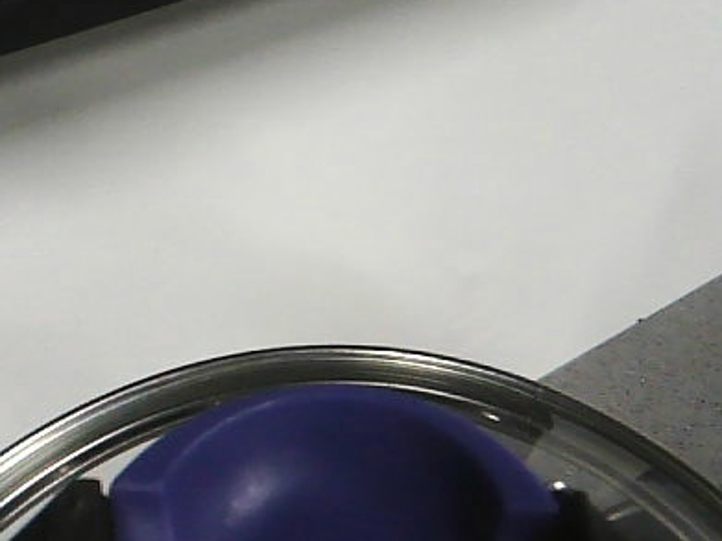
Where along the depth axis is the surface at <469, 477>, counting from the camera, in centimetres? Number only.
10.8
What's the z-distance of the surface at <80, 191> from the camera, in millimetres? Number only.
347
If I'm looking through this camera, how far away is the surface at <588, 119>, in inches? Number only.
19.4
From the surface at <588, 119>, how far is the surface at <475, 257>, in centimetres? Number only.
9.5
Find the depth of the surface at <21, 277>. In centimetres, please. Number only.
34.7
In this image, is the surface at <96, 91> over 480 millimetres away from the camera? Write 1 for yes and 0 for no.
0
